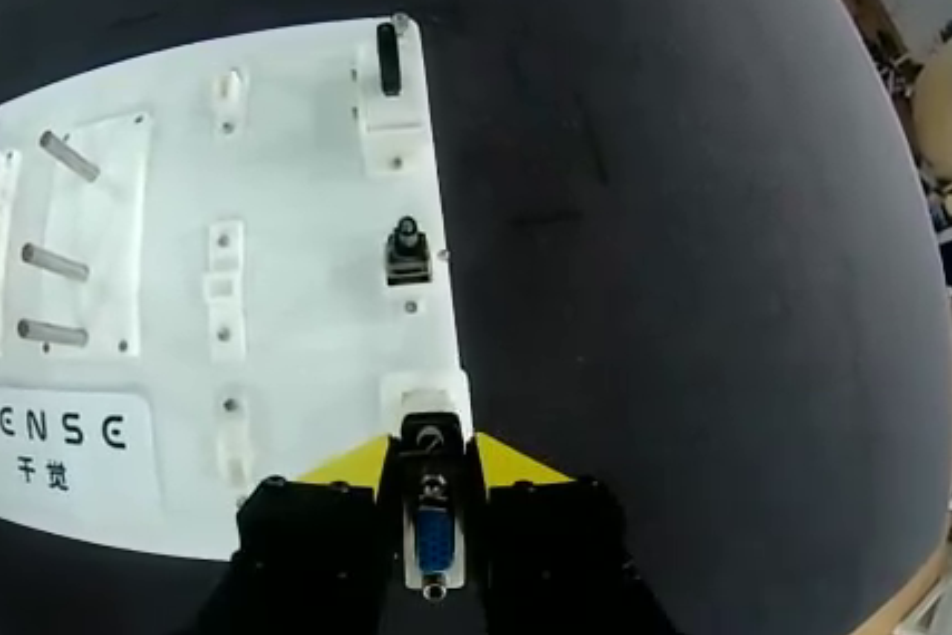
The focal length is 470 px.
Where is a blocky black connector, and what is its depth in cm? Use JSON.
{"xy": [409, 248], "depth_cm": 17.2}
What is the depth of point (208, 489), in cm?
16.4
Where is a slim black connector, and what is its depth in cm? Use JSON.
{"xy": [391, 61], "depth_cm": 16.7}
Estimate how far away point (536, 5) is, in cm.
24.0
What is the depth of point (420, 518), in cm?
9.9
